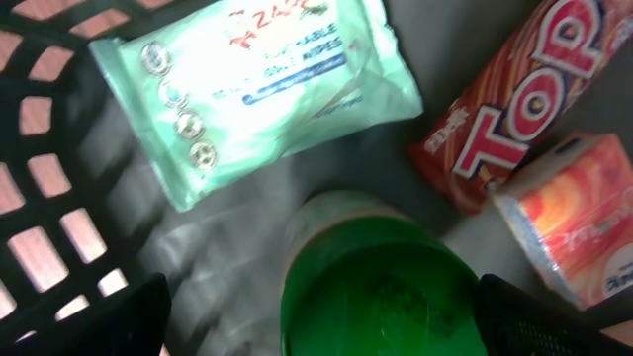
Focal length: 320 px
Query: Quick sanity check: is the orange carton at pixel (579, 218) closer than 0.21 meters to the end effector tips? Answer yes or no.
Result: yes
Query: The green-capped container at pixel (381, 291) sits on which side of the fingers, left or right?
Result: right
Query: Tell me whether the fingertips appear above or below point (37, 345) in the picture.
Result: above
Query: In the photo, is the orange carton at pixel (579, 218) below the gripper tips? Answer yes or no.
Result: no
